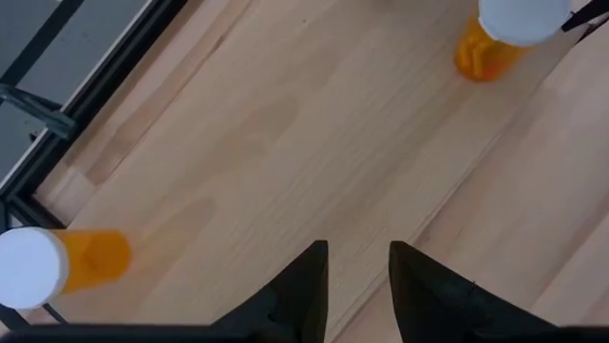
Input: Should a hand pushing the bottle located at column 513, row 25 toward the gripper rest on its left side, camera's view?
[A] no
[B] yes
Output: A
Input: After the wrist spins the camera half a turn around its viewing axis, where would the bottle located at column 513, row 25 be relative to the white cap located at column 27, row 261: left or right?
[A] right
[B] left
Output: B
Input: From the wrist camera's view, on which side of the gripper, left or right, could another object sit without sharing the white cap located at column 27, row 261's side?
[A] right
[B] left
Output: A
